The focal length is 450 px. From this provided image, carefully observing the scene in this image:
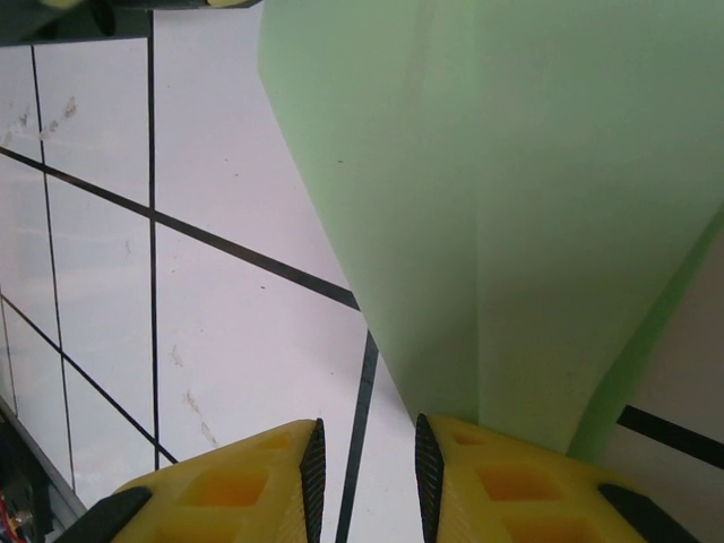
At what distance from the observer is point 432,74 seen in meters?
0.085

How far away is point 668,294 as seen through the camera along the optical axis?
0.223ft

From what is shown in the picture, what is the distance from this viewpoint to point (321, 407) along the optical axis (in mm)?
121

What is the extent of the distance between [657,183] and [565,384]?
3.7 centimetres

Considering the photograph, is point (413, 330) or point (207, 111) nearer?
point (413, 330)

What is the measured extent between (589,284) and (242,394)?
0.356ft

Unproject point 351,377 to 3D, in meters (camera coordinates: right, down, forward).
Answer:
(-0.003, 0.025, 0.112)

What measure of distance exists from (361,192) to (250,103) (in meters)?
0.043

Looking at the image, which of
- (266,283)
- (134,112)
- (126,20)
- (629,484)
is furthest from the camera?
(134,112)

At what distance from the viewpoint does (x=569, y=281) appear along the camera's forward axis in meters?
0.076

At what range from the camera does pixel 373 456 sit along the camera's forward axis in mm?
112

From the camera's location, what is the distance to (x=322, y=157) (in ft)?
0.344

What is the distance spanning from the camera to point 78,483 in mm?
267

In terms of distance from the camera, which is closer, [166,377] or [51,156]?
[166,377]

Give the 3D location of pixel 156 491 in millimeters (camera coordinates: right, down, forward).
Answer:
(-29, 31, 63)

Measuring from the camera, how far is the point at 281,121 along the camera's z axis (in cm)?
11.1

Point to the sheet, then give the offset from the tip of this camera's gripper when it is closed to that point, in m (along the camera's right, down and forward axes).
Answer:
(509, 204), offset (0.025, -0.047, -0.013)

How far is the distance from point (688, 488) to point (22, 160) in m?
0.291
